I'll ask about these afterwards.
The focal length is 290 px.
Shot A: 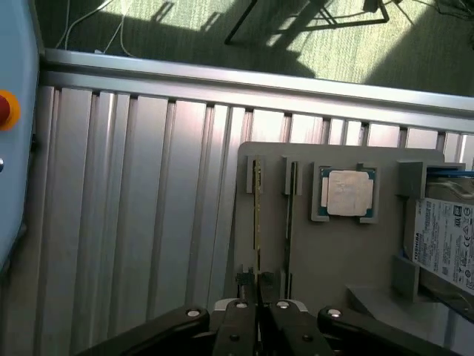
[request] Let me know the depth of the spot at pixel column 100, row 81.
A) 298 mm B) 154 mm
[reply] A) 298 mm
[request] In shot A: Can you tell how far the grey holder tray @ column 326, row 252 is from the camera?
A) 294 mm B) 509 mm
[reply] A) 294 mm
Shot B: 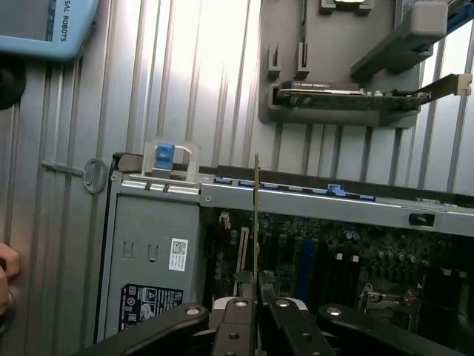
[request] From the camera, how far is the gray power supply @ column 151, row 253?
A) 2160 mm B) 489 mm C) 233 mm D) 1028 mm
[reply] C) 233 mm
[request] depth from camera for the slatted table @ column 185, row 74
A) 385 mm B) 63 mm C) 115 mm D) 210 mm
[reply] A) 385 mm
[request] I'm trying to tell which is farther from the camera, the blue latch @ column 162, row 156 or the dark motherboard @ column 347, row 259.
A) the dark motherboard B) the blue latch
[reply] A) the dark motherboard
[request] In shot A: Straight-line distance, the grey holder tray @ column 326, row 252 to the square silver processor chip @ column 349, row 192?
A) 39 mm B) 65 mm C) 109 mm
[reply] B) 65 mm
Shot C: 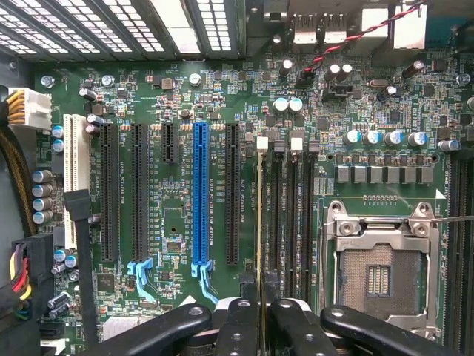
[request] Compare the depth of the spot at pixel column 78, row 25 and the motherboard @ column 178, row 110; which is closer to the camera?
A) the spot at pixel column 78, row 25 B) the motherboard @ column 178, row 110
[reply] A) the spot at pixel column 78, row 25
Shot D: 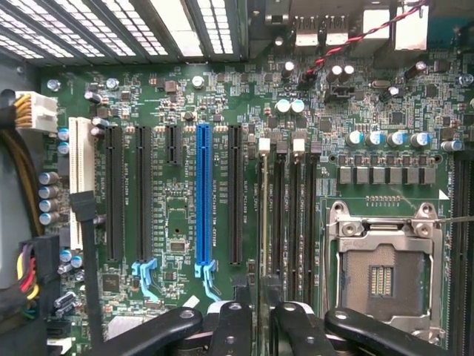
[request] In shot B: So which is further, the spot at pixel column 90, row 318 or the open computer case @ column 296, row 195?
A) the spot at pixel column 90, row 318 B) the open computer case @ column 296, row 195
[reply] A) the spot at pixel column 90, row 318
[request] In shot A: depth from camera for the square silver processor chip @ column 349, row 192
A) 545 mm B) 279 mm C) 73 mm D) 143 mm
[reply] B) 279 mm
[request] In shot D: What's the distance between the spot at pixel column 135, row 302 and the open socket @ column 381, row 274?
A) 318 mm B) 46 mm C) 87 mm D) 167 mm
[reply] D) 167 mm
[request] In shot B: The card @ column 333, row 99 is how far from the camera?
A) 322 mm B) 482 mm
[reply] A) 322 mm
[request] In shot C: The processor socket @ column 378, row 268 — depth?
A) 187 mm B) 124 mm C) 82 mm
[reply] A) 187 mm
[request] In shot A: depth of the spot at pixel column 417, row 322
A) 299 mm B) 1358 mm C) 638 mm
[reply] A) 299 mm
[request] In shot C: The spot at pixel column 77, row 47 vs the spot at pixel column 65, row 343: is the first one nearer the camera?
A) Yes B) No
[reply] A) Yes
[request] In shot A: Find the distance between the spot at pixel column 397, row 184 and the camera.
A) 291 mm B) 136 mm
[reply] A) 291 mm
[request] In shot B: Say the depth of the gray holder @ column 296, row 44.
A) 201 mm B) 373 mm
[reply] B) 373 mm
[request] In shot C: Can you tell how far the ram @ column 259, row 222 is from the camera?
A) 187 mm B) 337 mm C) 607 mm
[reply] A) 187 mm
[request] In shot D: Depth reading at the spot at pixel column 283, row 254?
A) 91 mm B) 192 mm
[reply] B) 192 mm
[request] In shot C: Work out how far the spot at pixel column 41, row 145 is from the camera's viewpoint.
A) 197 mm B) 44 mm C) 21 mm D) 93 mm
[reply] A) 197 mm
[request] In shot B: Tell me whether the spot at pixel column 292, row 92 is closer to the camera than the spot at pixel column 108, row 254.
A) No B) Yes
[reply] A) No
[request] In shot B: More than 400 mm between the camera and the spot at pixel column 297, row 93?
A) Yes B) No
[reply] B) No
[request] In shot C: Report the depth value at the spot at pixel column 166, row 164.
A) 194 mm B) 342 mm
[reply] A) 194 mm
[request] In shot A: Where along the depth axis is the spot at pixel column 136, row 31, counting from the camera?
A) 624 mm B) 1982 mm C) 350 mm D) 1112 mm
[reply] D) 1112 mm
